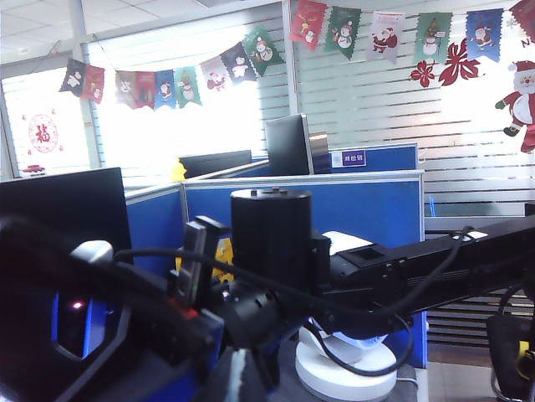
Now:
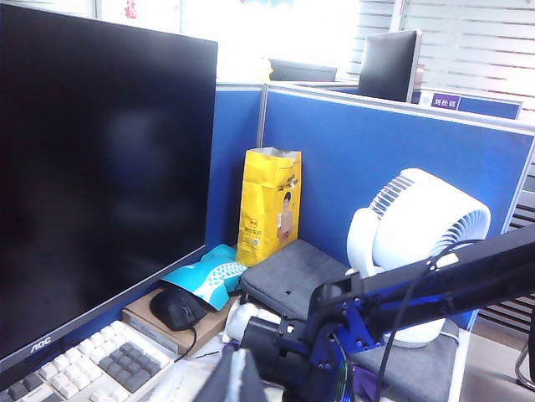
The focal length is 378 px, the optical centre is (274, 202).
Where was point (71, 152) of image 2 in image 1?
out of view
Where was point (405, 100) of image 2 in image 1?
[307, 170]
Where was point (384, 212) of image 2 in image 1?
hidden
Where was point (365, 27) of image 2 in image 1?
[267, 109]
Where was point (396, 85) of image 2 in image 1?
[298, 158]
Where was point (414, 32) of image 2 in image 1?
[299, 116]
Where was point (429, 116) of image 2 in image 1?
[328, 183]
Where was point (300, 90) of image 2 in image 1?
[213, 183]
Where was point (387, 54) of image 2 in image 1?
[284, 135]
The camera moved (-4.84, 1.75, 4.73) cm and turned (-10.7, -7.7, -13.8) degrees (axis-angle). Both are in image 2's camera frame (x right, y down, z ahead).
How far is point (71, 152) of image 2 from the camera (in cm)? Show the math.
Match in image 1: out of view, so can't triangulate
Depth ≈ 40.2 cm
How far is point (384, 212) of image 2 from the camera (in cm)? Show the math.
Match in image 1: hidden, so can't triangulate
Depth ≈ 67.9 cm
